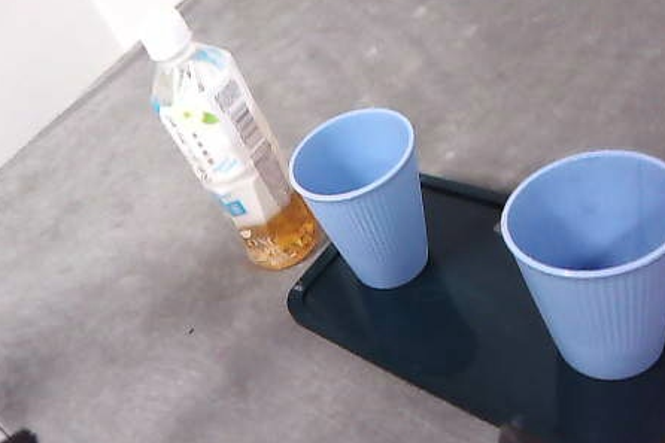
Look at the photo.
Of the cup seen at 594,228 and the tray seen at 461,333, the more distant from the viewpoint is the tray.
